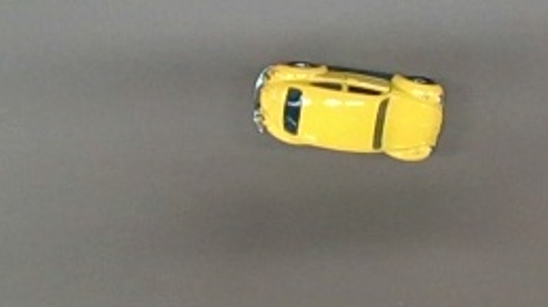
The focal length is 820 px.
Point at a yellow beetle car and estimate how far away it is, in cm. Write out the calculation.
Position in the image: (307, 104)
Edge pixels: (255, 98), (440, 122)
Span in pixels = √((440 - 255)² + (122 - 98)²) = 187 px
Physical span ≈ 10.6 cm
Distance = focal length · physical span / span in pixels = 820 · 10.6 / 187 = 46.5 cm
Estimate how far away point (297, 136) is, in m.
0.46
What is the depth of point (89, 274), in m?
0.52
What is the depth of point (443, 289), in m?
0.53
